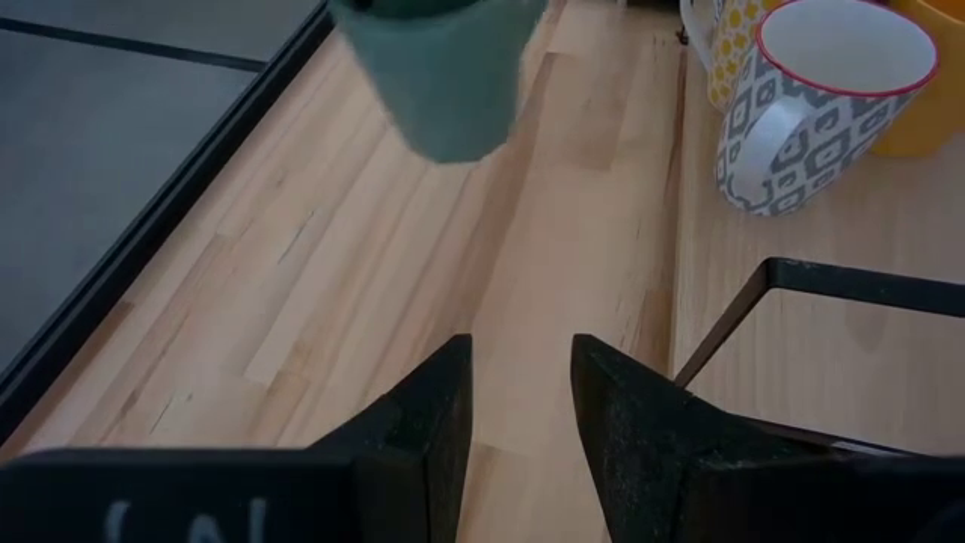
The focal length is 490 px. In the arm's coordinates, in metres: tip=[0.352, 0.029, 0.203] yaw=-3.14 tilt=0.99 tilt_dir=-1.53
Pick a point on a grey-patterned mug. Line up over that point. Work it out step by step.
Grey-patterned mug: at (822, 97)
Where the gripper would land: (526, 526)
Offset right in the picture ≈ 0.151 m
Offset up in the picture ≈ 0.159 m
Picture right, in the arm's axes = (cos(yaw), sin(yaw)) = (cos(-3.14), sin(-3.14)) = (-1.000, -0.002)
Picture up, in the arm's axes = (-sin(yaw), cos(yaw)) = (0.002, -1.000)
Move = offset right × picture right + offset up × picture up = 0.151 × (-1.000, -0.002) + 0.159 × (0.002, -1.000) = (-0.151, -0.159) m
Goal = tip + move = (0.352, 0.029) + (-0.151, -0.159) = (0.201, -0.130) m
Length of the move = √((-0.151)² + (-0.159)²) = 0.219 m
Lined up to begin with (within 0.02 m)? 0.219 ≥ 0.02, so no
